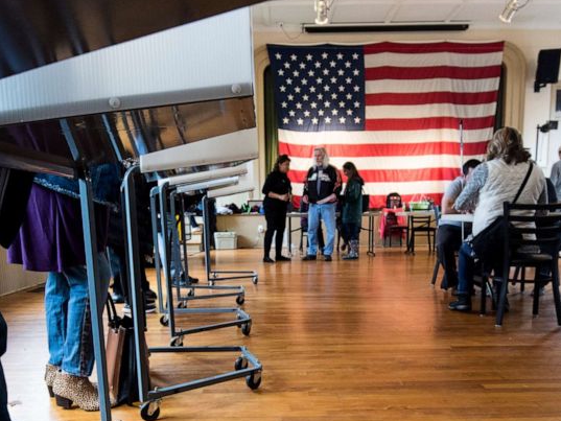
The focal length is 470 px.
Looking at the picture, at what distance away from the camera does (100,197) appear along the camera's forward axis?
184 centimetres

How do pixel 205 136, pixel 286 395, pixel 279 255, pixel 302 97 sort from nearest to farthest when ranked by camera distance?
pixel 205 136 → pixel 286 395 → pixel 279 255 → pixel 302 97

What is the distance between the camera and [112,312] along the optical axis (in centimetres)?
151

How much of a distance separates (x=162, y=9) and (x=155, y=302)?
3.13 m

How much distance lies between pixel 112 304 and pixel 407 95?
7634 mm

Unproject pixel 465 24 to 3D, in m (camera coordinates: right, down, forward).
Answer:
(3.14, -3.12, 8.36)

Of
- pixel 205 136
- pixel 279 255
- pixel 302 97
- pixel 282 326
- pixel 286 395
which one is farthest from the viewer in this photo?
pixel 302 97

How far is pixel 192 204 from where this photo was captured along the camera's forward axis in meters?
4.70

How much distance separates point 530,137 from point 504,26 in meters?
1.95

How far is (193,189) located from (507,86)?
7233 millimetres

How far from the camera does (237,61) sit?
0.76 m

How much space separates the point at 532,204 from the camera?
2517mm

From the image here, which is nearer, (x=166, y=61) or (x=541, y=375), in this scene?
(x=166, y=61)

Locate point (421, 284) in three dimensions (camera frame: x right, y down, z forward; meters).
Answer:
(1.21, 0.64, 3.98)

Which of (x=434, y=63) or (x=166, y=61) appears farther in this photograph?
(x=434, y=63)

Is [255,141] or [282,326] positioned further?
[282,326]

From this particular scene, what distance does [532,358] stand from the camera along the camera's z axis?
2.00 meters

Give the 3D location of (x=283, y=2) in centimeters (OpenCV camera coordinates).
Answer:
(5, -304, 734)

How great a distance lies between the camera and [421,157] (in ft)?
27.3

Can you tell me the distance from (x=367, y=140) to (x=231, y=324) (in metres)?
6.46

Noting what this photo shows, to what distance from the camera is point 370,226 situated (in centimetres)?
729

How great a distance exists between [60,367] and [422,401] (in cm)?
127

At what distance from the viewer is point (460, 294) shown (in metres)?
3.01
